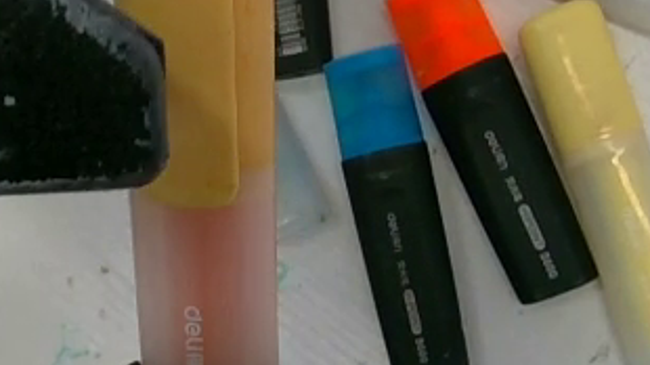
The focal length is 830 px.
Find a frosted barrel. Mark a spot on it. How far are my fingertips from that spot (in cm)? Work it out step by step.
Where the fingertips would meet: pixel (212, 351), depth ~ 14.9 cm
Frosted barrel: pixel (208, 345), depth ~ 13.2 cm
Ahead = object depth - fingertip depth = 13.2 - 14.9 = -1.7 cm
Right of the fingertips ~ 0.0 cm
Down from the fingertips ~ -0.3 cm
Distance = sqrt(ahead**2 + right**2 + down**2) = sqrt((-1.7)**2 + 0.0**2 + (-0.3)**2) = 1.7 cm
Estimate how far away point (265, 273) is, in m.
0.132
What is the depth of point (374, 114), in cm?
25.6
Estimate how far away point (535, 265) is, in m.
0.243
